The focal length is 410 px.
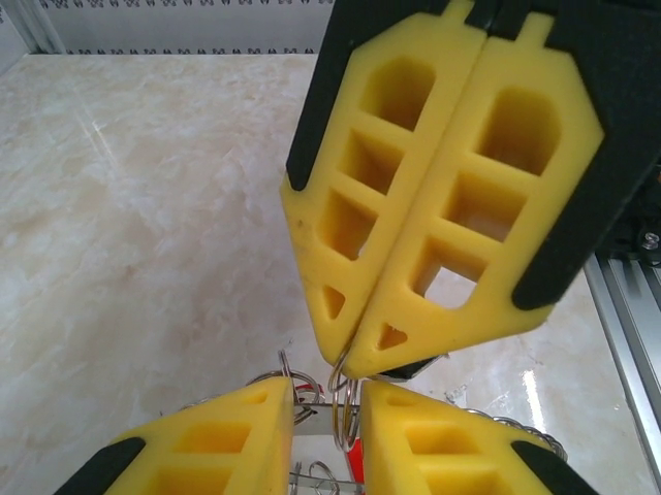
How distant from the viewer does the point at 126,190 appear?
400mm

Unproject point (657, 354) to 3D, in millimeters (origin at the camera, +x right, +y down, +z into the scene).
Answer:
(218, 68, 262)

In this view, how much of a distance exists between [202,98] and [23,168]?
21.2 cm

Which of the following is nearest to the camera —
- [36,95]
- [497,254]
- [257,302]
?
[497,254]

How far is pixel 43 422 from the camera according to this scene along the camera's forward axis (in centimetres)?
25.9

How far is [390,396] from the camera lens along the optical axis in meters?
0.081

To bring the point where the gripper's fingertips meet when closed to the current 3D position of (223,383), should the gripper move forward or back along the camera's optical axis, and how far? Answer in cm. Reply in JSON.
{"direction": "forward", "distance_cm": 17.5}

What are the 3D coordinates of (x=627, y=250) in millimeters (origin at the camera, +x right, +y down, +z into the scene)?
(233, -1, 309)

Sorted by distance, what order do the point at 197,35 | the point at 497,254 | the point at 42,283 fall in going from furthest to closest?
1. the point at 197,35
2. the point at 42,283
3. the point at 497,254

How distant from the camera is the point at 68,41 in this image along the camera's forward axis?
673mm

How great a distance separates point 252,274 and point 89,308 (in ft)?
0.420

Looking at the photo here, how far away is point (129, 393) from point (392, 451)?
10.10 inches

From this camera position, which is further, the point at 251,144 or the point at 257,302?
the point at 251,144

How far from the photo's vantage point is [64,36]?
2.191 feet

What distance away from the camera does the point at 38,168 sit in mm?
431

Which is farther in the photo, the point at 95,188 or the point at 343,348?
the point at 95,188

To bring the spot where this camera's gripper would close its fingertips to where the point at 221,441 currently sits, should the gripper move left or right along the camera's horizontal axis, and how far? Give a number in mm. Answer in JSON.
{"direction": "left", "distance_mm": 19}

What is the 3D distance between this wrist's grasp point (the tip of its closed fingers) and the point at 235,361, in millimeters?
198

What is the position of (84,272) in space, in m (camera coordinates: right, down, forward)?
(-0.199, 0.018, 0.336)

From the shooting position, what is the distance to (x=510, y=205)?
0.206 ft

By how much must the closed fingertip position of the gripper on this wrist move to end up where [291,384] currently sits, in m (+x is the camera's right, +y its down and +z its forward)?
(-0.008, -0.005, -0.004)

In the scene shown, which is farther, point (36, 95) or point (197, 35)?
point (197, 35)

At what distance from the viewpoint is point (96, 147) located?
449 millimetres

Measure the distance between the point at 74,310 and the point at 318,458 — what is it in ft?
0.715

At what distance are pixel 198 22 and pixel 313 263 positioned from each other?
0.676m

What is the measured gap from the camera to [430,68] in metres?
0.064

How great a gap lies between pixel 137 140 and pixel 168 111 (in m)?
0.059
